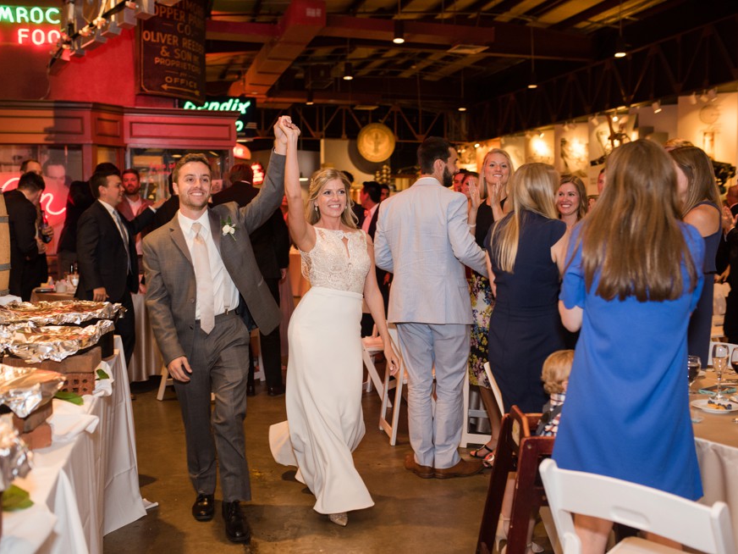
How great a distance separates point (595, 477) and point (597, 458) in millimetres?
539

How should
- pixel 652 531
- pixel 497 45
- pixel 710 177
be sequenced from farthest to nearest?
pixel 497 45
pixel 710 177
pixel 652 531

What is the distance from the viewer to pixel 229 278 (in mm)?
3507

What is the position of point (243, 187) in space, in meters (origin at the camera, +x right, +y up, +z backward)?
(-0.98, 0.69, -5.90)

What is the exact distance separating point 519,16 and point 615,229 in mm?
11379

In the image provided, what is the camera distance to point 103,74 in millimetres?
8558

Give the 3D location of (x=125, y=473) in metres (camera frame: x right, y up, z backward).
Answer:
(-1.15, -0.93, -3.58)

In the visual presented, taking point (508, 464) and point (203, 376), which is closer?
point (508, 464)

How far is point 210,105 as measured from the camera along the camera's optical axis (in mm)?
11820

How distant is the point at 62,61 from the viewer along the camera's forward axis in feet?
26.8

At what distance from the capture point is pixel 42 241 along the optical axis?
20.2 ft

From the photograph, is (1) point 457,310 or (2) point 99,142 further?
(2) point 99,142

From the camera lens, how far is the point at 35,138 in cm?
786

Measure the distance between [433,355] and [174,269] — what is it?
1.66 m

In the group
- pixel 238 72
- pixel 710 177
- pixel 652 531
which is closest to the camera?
pixel 652 531

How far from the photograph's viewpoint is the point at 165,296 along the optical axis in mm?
3447

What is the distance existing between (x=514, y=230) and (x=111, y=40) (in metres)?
6.66

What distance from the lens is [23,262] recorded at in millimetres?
5678

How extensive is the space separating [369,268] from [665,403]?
6.15 feet

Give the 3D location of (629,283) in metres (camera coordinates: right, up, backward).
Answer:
(0.75, -0.02, -2.19)

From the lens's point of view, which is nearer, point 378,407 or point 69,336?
point 69,336

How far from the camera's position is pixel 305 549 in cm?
337

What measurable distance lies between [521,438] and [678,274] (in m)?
0.80
